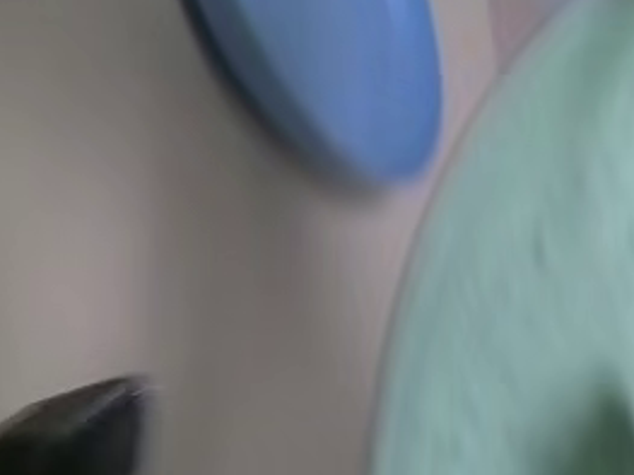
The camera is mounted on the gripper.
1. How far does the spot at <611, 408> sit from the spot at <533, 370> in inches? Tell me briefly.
The spot at <533, 370> and the spot at <611, 408> sit about 0.6 inches from each other.
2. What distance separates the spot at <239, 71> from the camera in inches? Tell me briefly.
Looking through the camera, the spot at <239, 71> is about 12.2 inches away.
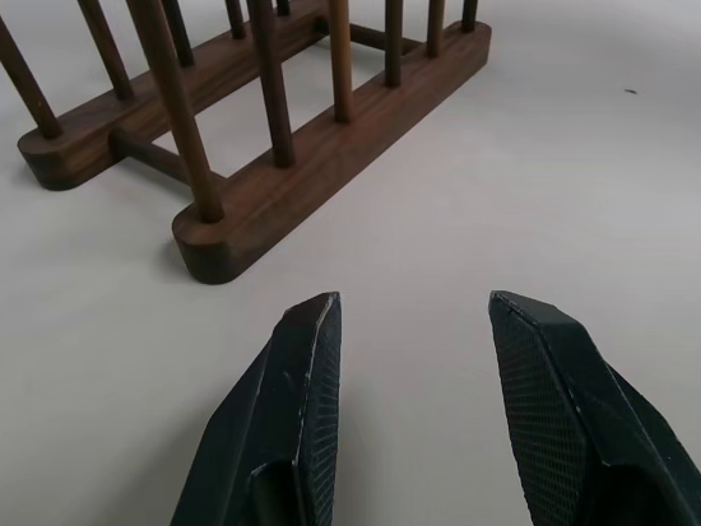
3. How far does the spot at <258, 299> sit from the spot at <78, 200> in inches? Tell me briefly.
The spot at <78, 200> and the spot at <258, 299> sit about 3.7 inches from each other.
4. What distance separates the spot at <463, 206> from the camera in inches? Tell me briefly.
Looking through the camera, the spot at <463, 206> is about 7.6 inches away.
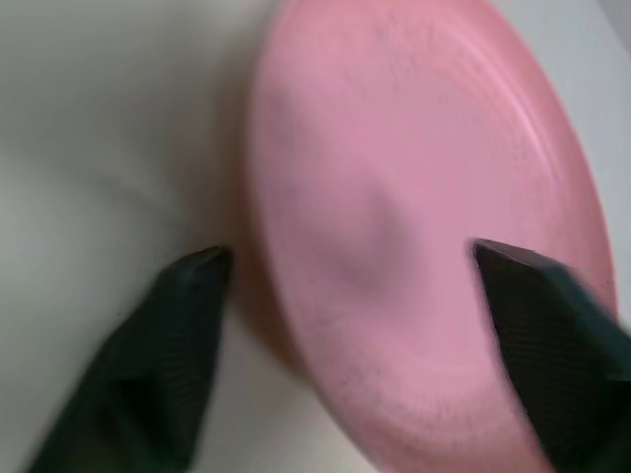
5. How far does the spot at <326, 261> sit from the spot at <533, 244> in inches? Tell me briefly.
The spot at <533, 244> and the spot at <326, 261> sit about 5.1 inches from each other.
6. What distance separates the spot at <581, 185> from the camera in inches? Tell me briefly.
Looking through the camera, the spot at <581, 185> is about 8.1 inches away.
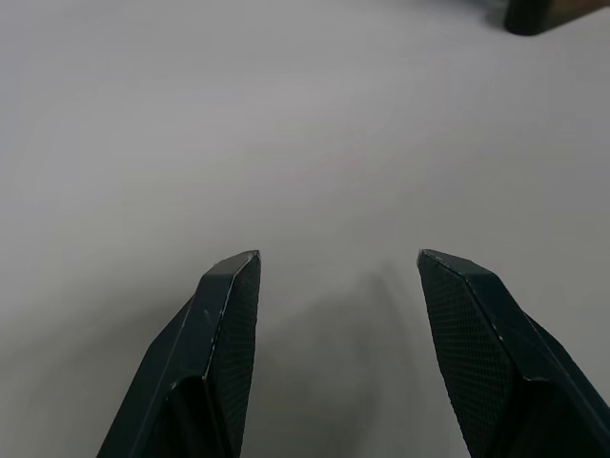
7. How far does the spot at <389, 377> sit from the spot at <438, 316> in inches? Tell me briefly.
The spot at <438, 316> and the spot at <389, 377> sit about 0.8 inches from each other.
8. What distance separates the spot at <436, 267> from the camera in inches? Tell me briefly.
Looking through the camera, the spot at <436, 267> is about 3.8 inches away.
